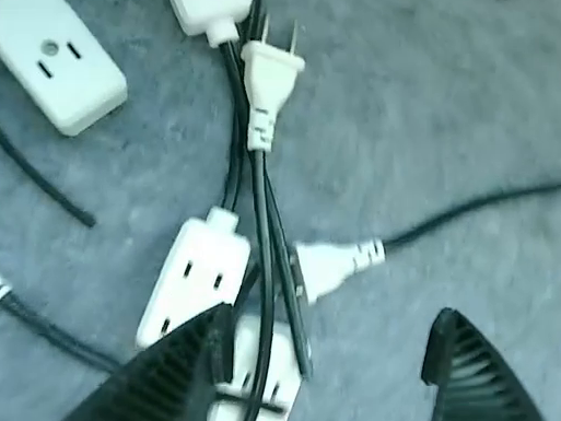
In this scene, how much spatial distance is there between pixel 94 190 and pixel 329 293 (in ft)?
0.352

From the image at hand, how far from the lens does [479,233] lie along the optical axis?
227mm

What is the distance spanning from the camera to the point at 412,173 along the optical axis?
22.0cm

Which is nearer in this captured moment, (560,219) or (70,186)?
(70,186)

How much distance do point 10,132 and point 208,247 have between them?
8.9 centimetres

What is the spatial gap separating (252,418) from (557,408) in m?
0.150

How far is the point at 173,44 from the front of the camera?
0.661ft

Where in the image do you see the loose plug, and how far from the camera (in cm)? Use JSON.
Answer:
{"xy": [338, 264], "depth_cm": 20.7}

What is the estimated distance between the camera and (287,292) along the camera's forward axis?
19.8 cm

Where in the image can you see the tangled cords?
(260, 206)

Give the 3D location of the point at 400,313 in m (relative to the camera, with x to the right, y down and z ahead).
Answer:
(0.054, 0.046, 0.221)

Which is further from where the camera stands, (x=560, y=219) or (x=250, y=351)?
(x=560, y=219)

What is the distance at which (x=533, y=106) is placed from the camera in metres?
0.229

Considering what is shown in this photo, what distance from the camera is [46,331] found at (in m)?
0.192

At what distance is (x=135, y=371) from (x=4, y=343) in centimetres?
12.6

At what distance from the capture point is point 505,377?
97 mm

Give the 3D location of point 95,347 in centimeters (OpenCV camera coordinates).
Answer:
(-7.5, 5.6, 19.8)

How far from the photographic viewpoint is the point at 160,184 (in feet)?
0.657
